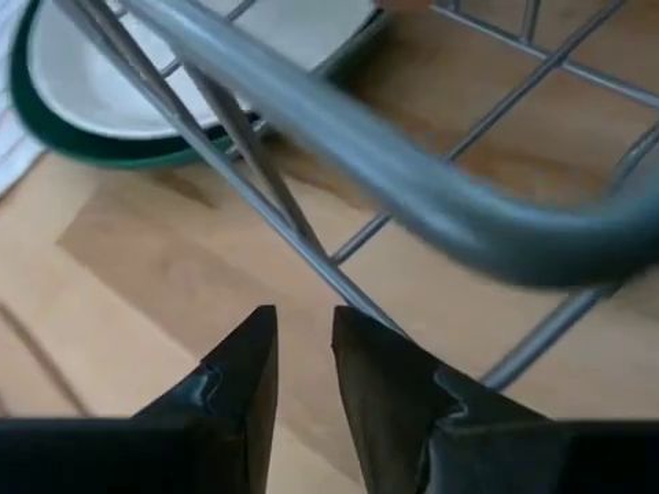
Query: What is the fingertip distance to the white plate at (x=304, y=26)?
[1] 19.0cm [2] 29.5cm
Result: [1] 19.0cm
